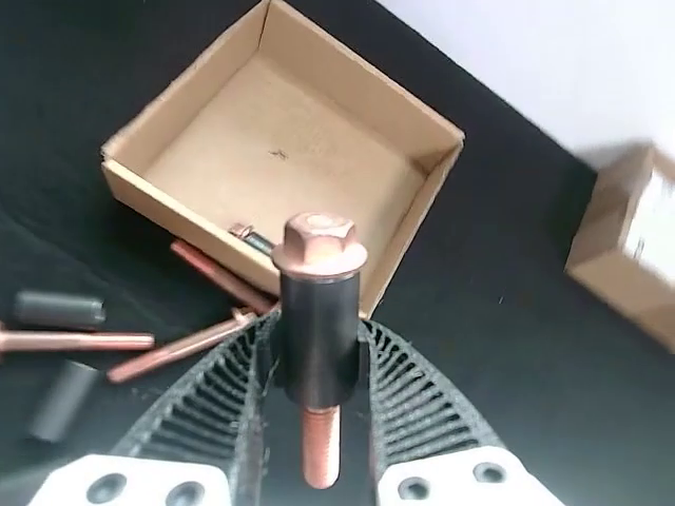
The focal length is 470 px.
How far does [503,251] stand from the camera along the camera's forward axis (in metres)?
0.358

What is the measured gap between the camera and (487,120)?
1.311ft

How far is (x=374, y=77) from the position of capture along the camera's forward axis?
313 mm

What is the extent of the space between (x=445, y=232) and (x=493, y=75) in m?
0.161

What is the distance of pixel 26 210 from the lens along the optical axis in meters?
0.251

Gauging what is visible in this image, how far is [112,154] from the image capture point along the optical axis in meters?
0.232

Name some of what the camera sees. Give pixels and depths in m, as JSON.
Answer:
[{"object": "bolt", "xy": [320, 244], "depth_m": 0.107}, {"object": "black sleeve", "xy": [315, 332], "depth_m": 0.113}]

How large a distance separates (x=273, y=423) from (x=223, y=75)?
8.39 inches

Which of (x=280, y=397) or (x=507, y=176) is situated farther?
(x=507, y=176)

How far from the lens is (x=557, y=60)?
1.229ft

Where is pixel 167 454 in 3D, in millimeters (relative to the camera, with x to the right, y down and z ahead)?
(-31, 35, 83)

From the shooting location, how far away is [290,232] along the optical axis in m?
0.110

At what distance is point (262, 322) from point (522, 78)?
1.185 feet

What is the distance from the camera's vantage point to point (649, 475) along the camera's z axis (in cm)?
34.9

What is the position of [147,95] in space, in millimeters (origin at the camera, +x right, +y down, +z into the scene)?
(-126, -99, 299)

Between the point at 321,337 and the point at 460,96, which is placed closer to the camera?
the point at 321,337

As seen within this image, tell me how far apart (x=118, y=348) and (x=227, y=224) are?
0.092 meters

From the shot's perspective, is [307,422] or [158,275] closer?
[307,422]
